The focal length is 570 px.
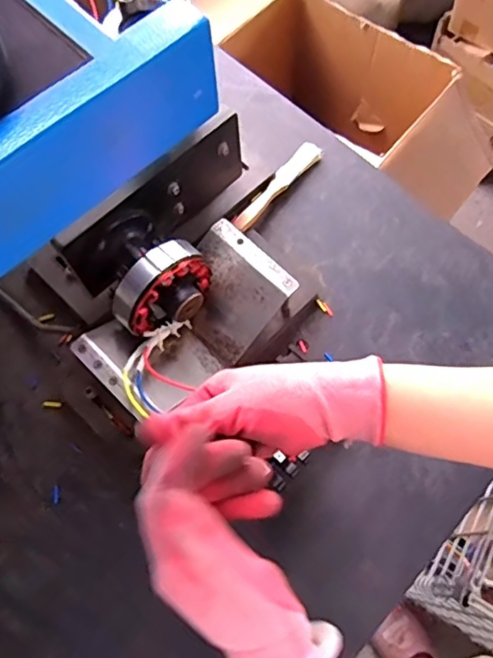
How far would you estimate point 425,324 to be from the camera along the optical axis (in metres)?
0.551

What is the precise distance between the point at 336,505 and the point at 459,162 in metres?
0.850

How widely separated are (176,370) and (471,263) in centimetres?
32.3

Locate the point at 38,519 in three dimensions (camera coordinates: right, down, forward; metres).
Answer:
(-0.176, 0.161, 0.499)

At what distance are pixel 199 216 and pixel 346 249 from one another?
16.1 cm

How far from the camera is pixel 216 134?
1.643ft

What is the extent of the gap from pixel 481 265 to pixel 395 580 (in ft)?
1.053

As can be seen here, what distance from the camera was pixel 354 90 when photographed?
1.238 metres

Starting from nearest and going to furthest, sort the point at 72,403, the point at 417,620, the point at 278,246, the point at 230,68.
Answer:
the point at 72,403 → the point at 278,246 → the point at 230,68 → the point at 417,620

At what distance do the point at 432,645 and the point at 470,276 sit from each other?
0.841 m

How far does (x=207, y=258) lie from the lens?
0.526 metres

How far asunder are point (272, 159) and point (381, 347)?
24.4 cm

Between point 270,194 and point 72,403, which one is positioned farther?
point 270,194

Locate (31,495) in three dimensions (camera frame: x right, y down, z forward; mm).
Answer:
(-183, 143, 505)

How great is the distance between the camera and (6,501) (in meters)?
0.505

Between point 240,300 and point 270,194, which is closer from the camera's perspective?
point 240,300

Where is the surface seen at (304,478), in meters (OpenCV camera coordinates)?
(0.053, 0.132, 0.502)

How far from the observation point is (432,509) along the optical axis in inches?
18.96

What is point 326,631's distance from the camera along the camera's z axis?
0.325m

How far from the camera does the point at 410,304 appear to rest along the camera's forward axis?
0.561m

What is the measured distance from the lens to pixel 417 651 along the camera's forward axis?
107.2 centimetres

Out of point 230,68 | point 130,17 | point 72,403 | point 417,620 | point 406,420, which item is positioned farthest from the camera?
point 417,620

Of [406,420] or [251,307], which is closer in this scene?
[406,420]
